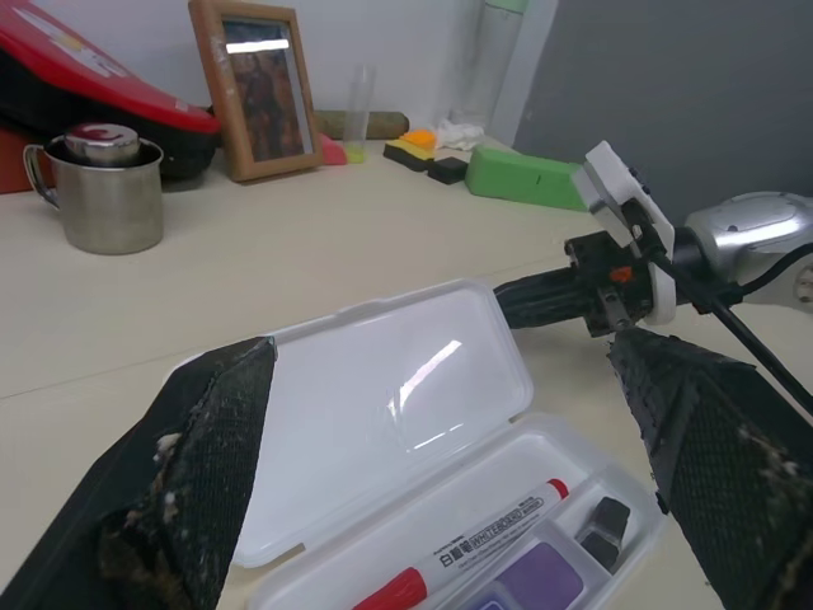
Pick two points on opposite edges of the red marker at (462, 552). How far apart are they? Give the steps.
Actual size ≈ 1.5 cm
Edges: (453, 538), (472, 566)
Size in pixels = √((472 - 453)² + (566 - 538)²) = 34 px
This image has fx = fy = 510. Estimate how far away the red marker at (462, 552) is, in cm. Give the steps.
Distance from the camera = focal length · actual size / size in pixels = 510 · 1.5 / 34 = 22.5 cm
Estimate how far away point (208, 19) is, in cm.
49.8
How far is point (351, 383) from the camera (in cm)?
27.5
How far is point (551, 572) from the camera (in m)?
0.228
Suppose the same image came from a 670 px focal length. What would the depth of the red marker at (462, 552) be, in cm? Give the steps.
Distance from the camera = focal length · actual size / size in pixels = 670 · 1.5 / 34 = 29.6 cm
